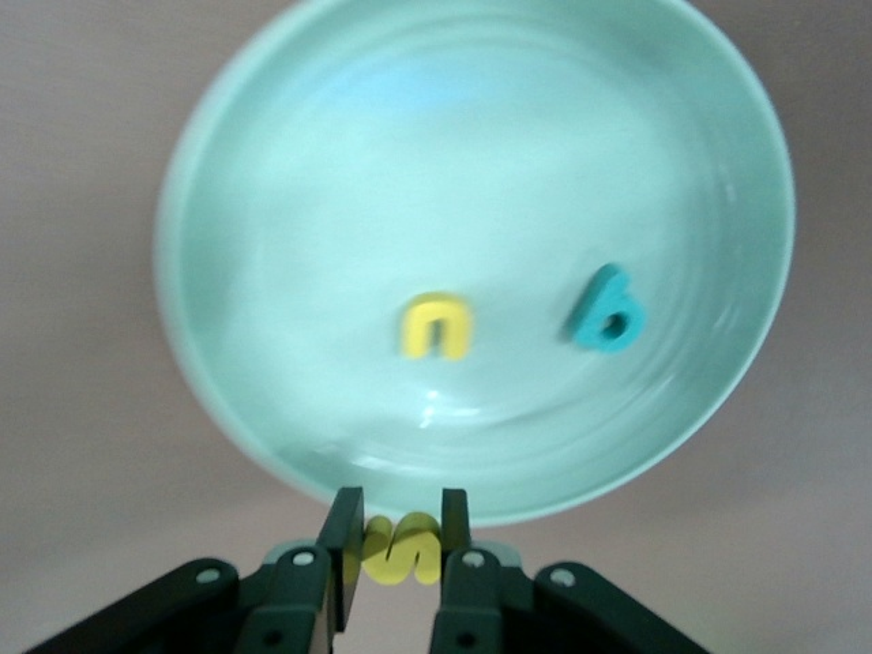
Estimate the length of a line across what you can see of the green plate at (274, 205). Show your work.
Real size ≈ 21.2 cm
Edges: (156, 262), (789, 262)
Apparent size = 789 − 156 = 633 px
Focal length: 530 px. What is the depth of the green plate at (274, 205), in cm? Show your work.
Distance from the camera = focal length × real size ÷ apparent size = 530 × 21.2 ÷ 633 = 17.8 cm
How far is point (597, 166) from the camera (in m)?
0.173
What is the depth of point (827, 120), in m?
0.173
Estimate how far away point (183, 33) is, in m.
0.150
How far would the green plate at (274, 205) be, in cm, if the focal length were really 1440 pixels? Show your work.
Distance from the camera = focal length × real size ÷ apparent size = 1440 × 21.2 ÷ 633 = 48.2 cm
